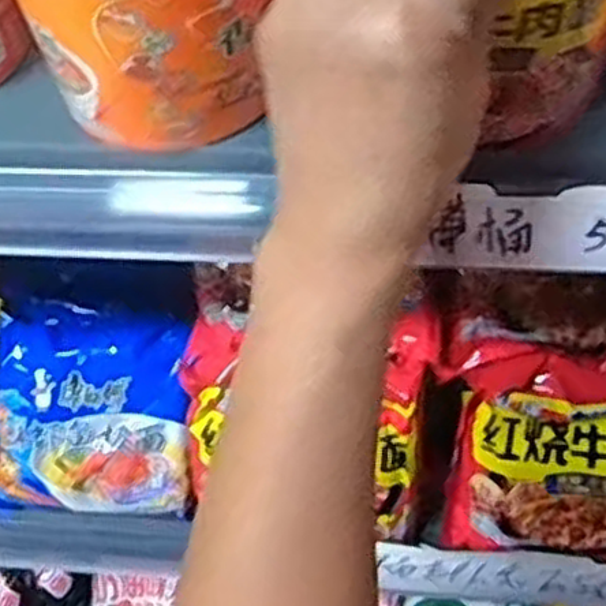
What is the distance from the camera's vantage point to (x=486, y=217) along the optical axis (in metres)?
0.41

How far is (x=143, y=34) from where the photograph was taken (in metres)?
0.37

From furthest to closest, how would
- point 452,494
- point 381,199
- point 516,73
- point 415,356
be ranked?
point 452,494 → point 415,356 → point 516,73 → point 381,199

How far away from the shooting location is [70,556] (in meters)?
0.74

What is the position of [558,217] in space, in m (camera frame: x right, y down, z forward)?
(0.109, -0.036, 0.404)

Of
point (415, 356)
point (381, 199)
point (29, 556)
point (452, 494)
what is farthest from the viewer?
point (29, 556)

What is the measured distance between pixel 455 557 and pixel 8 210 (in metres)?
0.40

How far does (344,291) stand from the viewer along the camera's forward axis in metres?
0.31

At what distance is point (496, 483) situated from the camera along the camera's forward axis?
0.62 m

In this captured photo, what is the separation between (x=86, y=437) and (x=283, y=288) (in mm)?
390

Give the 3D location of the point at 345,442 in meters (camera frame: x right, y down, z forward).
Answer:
(0.014, 0.047, 0.320)

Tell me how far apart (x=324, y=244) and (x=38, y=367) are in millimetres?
409

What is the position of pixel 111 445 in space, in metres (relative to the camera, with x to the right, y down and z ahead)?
(-0.134, 0.100, 0.671)

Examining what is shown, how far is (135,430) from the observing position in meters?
0.67

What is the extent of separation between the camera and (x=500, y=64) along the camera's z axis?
36.7cm

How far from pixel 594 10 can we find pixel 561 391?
300 millimetres

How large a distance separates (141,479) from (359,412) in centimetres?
39.0

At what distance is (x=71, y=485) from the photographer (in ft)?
2.24

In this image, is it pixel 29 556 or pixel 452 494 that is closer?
pixel 452 494

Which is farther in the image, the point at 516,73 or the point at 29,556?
the point at 29,556

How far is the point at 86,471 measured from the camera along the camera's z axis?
2.225ft

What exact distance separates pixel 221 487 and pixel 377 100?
0.14 meters
